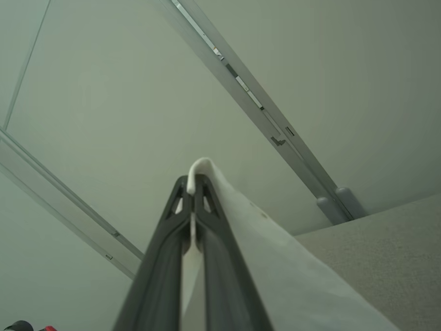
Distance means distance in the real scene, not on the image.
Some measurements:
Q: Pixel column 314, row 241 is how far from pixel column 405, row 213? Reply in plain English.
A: The distance of pixel column 405, row 213 from pixel column 314, row 241 is about 5.3 inches.
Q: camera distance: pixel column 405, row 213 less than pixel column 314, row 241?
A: Yes.
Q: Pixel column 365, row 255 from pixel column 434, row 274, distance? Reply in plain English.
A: As the crow flies, pixel column 365, row 255 to pixel column 434, row 274 is 3.1 inches.
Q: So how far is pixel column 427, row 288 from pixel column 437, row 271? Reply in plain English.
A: Pixel column 427, row 288 and pixel column 437, row 271 sit about 0.9 inches from each other.
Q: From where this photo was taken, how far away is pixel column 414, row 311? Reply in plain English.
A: The z-distance from the camera to pixel column 414, row 311 is 11.3 inches.
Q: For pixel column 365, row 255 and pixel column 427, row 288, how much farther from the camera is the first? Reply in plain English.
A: Relative to the camera, pixel column 365, row 255 is deeper than pixel column 427, row 288 by 2.9 inches.
